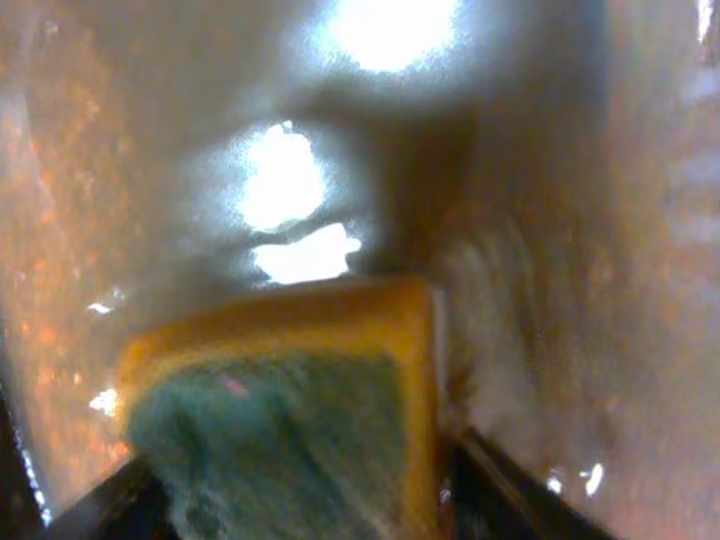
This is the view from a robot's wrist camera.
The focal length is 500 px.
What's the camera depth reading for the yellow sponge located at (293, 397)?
7.1 cm

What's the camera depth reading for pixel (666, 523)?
9.8 cm

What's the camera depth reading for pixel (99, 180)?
8.5 cm

